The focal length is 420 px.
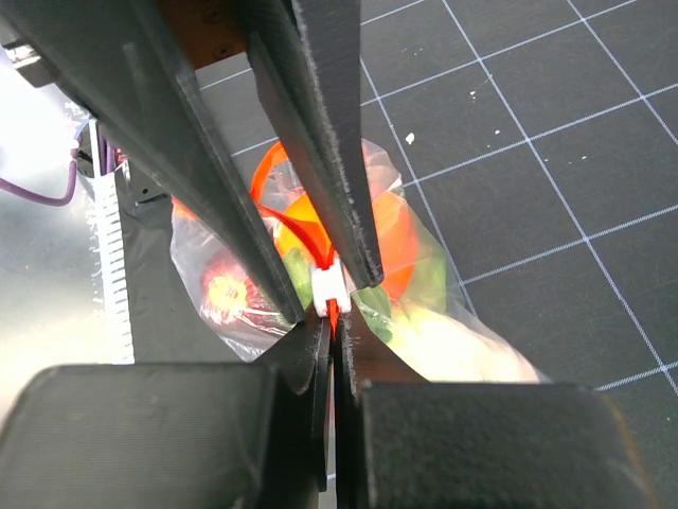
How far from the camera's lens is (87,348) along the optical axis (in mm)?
388

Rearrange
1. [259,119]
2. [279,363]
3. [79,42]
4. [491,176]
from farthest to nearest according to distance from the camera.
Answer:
[259,119] > [491,176] > [279,363] > [79,42]

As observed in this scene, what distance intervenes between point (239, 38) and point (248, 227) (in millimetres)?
67

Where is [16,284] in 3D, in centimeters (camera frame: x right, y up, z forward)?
(-33.7, -3.2, 42.6)

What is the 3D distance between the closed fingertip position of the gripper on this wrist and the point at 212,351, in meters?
0.25

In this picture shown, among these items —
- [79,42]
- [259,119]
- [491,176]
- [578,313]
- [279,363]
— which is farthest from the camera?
[259,119]

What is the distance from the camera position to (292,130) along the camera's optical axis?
0.10 m

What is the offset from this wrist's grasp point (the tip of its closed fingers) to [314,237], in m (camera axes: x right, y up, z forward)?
(-0.005, 0.023, -0.022)

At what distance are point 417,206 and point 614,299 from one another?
17.4 centimetres

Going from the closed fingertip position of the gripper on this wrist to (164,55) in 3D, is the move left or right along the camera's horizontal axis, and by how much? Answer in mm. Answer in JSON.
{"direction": "left", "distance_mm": 27}

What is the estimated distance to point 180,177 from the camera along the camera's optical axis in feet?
0.25

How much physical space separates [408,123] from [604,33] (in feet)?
0.68

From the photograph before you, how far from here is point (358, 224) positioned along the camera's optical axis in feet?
0.32

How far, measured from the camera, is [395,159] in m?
0.40

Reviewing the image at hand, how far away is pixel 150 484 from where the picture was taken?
0.03 metres

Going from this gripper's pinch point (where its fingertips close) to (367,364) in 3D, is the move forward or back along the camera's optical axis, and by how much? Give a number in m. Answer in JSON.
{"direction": "back", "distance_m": 0.067}

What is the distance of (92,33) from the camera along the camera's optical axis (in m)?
0.06

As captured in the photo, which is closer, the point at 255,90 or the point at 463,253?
the point at 463,253

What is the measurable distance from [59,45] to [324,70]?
0.04 meters

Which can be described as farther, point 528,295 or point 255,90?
point 255,90

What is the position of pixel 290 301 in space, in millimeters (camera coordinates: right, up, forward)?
(-12, -12, 101)

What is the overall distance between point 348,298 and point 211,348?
0.28 metres

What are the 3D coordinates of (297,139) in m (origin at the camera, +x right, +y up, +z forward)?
(-0.011, 0.028, 0.101)

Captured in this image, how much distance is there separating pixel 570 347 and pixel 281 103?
308 millimetres

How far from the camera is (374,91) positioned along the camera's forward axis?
42.7 centimetres

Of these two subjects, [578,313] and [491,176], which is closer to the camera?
[578,313]

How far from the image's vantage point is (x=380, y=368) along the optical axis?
0.08 m
